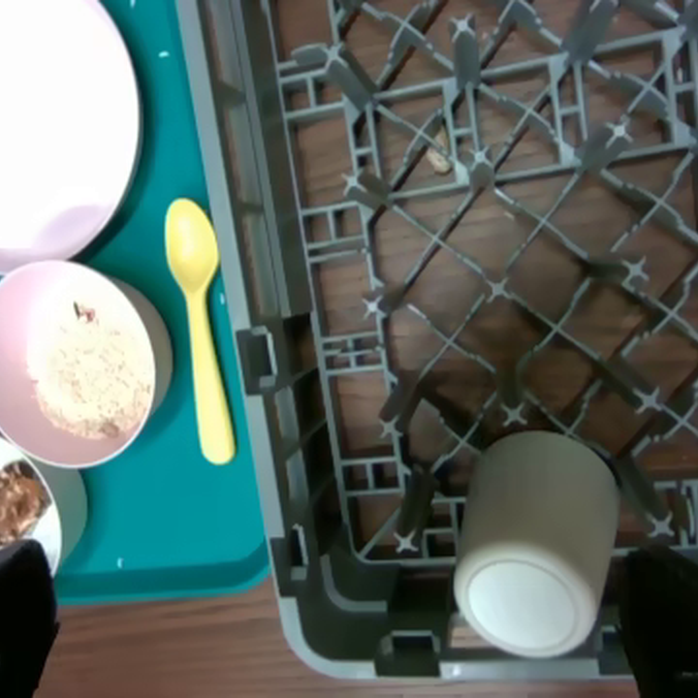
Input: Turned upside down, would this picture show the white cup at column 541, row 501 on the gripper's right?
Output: no
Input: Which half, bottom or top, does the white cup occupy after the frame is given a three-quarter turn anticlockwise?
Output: bottom
